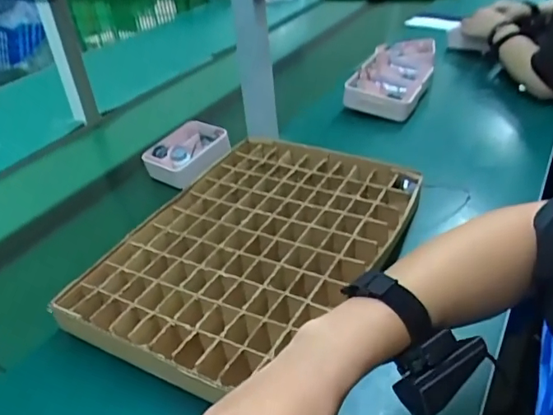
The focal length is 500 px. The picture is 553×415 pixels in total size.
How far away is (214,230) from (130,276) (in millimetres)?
120

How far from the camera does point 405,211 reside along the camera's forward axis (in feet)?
2.161

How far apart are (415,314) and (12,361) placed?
438 millimetres

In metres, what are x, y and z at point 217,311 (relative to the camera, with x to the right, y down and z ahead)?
(-0.062, 0.109, 0.521)

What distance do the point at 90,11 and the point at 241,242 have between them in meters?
1.761

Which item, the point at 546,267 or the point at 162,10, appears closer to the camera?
the point at 546,267

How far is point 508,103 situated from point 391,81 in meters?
0.259

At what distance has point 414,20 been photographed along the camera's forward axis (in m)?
1.562

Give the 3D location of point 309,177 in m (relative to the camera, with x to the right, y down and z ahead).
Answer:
(0.048, -0.044, 0.736)

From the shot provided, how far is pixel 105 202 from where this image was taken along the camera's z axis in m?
1.077

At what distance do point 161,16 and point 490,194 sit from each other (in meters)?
1.468

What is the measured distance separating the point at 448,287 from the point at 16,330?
48.2 cm

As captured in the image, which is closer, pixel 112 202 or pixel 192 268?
pixel 192 268

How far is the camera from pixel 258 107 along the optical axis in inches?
41.49

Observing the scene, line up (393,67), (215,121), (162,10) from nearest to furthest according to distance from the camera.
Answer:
(215,121), (393,67), (162,10)

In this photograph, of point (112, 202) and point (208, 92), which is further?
point (208, 92)

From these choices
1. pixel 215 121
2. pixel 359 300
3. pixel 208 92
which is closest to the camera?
pixel 359 300

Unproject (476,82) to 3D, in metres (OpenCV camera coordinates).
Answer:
(0.436, -0.271, 1.097)

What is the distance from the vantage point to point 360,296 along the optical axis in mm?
370

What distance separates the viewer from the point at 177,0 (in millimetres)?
1826

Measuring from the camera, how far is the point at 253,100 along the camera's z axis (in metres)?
1.026

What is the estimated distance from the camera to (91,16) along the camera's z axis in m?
2.023

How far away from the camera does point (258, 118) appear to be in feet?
3.615
